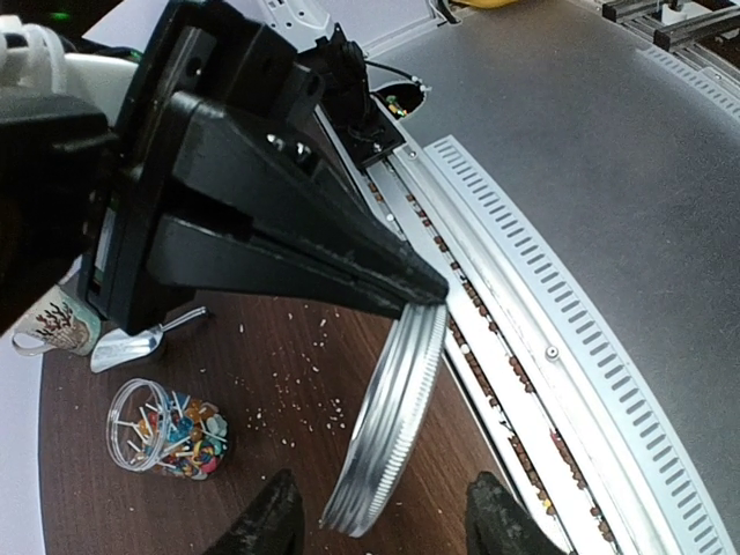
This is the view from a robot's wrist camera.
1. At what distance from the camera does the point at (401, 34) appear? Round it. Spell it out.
Fifty-nine centimetres.
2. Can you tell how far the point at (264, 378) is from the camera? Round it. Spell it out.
Thirty-seven centimetres.
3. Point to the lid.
(387, 422)
